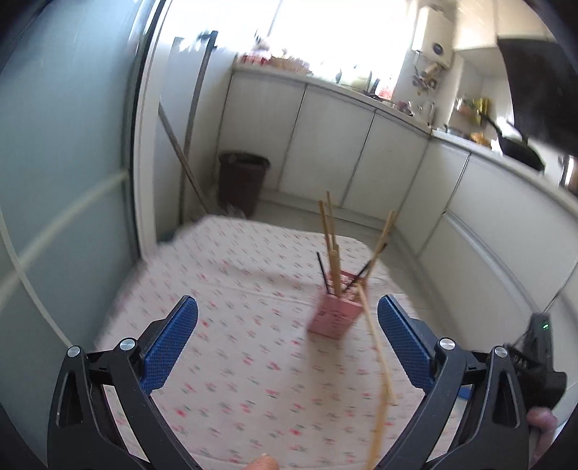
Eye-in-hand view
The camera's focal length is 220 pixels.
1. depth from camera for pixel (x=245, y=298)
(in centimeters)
around 39.7 centimeters
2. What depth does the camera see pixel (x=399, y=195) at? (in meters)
around 1.300 meters
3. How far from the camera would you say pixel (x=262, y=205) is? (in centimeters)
around 131.3 centimeters
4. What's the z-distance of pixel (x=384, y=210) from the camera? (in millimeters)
around 1371 millimeters
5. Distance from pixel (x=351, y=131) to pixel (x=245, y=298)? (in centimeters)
around 107.4 centimeters
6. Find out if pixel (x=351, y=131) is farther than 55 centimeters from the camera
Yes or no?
yes
